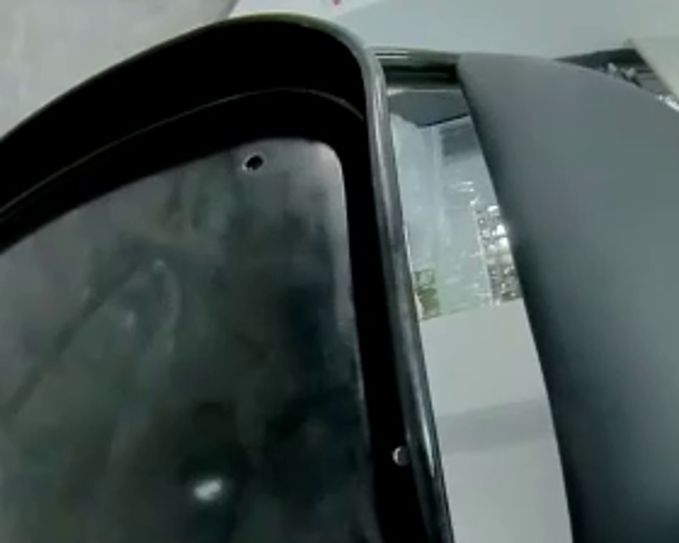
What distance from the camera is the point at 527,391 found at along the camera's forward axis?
0.26 meters

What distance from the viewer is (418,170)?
0.94 m

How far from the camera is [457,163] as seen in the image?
0.94 metres

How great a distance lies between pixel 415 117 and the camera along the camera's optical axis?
102.0 cm

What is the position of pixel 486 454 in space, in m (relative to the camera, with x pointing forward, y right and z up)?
(0.269, 0.121, -0.154)

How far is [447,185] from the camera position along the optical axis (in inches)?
35.97

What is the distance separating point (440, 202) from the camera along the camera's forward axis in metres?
0.89

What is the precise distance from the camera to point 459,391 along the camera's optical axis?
284mm

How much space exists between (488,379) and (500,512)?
0.389ft

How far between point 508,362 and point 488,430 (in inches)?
2.54

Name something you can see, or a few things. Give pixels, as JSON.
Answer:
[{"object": "grey backrest", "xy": [655, 311]}, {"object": "seat", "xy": [403, 364]}]

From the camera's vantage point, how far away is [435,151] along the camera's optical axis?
98.8 cm

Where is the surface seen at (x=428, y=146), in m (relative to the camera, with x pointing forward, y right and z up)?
(1.002, 0.219, 0.341)

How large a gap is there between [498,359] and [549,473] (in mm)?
110
